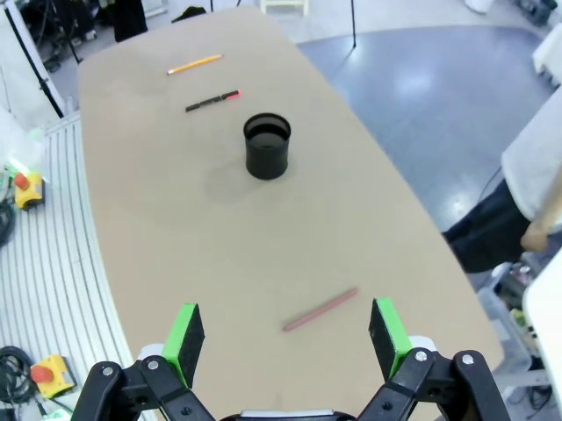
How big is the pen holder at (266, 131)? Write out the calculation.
True size ≈ 12.3 cm
Opposite edges: (266, 113), (266, 179)
Apparent size = 179 − 113 = 66 px
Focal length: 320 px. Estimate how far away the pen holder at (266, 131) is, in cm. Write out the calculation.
Depth = focal length × true size ÷ apparent size = 320 × 12.3 ÷ 66 = 59.6 cm
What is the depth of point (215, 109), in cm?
67.7
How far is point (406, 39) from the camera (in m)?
2.388
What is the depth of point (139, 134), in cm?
64.0
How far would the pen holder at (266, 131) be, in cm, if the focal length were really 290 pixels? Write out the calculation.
Depth = focal length × true size ÷ apparent size = 290 × 12.3 ÷ 66 = 54.0 cm
